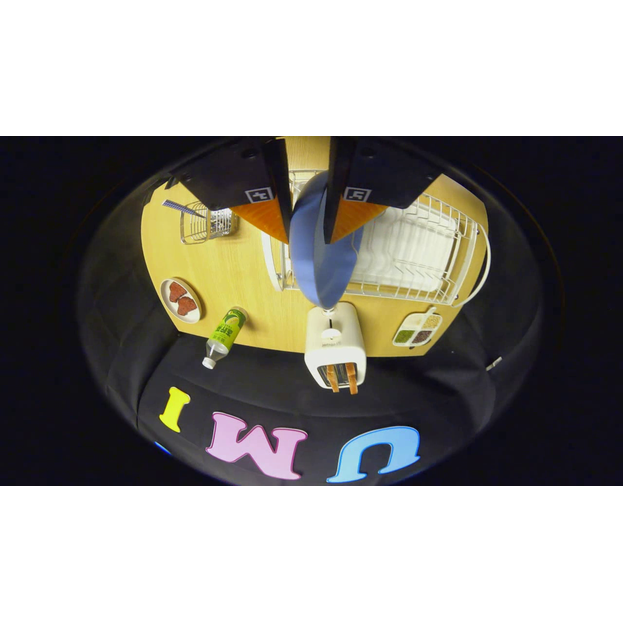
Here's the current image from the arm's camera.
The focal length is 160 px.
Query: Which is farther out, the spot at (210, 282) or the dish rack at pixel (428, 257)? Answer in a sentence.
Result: Comparing the dish rack at pixel (428, 257) and the spot at (210, 282), the more distant object is the spot at (210, 282).
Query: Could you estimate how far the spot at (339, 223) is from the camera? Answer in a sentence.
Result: The estimated depth of the spot at (339, 223) from the camera is 9.9 centimeters.
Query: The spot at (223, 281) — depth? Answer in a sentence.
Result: The spot at (223, 281) appears at a camera distance of 38.1 centimeters.
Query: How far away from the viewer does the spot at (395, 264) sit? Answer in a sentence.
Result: The spot at (395, 264) lies at roughly 28.7 centimeters from the camera.
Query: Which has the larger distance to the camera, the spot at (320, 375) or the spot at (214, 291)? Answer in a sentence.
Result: Of the spot at (320, 375) and the spot at (214, 291), the more remote from the camera is the spot at (214, 291).
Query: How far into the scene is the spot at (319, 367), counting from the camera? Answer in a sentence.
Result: The picture puts the spot at (319, 367) at a depth of 30.4 centimeters.
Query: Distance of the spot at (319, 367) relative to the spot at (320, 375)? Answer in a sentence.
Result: The vector from the spot at (320, 375) to the spot at (319, 367) has a length of 5.3 centimeters.
